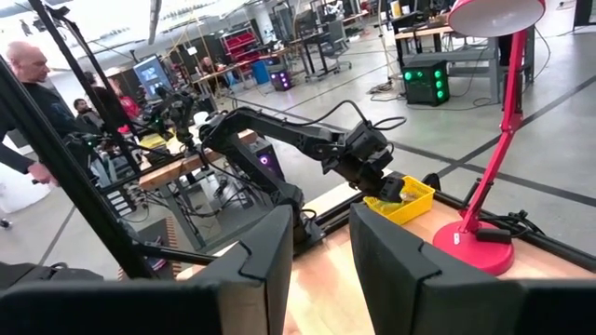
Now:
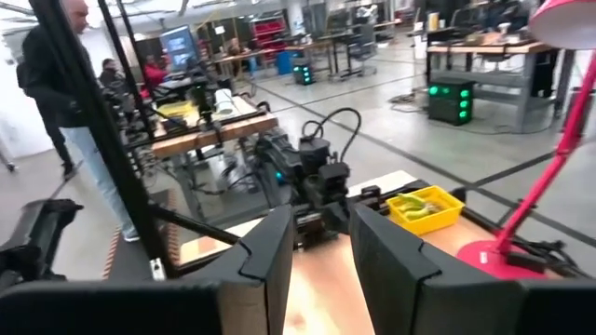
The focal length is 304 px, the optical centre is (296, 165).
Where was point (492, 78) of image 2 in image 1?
[461, 55]
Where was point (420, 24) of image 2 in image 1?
[384, 14]
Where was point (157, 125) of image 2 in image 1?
[142, 158]
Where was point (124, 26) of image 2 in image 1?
[91, 65]
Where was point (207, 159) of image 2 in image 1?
[198, 181]
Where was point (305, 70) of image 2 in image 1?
[282, 76]
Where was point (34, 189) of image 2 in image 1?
[32, 241]
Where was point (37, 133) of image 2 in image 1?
[24, 185]
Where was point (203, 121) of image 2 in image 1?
[185, 147]
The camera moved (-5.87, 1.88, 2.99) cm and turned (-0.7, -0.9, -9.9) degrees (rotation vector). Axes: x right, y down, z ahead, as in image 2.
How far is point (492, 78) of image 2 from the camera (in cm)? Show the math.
Same point in image 1: (461, 55)
Lens distortion: small
Without the rotation = (461, 55) rotated by (0.7, 0.9, 9.9) degrees = (485, 81)
Parallax in x = 485 - 492 = -7 px, too small to triangulate
Estimated depth ~ 326.9 cm
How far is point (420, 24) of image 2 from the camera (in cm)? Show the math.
Same point in image 1: (384, 14)
Lens distortion: small
Without the rotation = (384, 14) rotated by (0.7, 0.9, 9.9) degrees = (415, 27)
Parallax in x = 415 - 420 = -5 px, too small to triangulate
Estimated depth ~ 418.0 cm
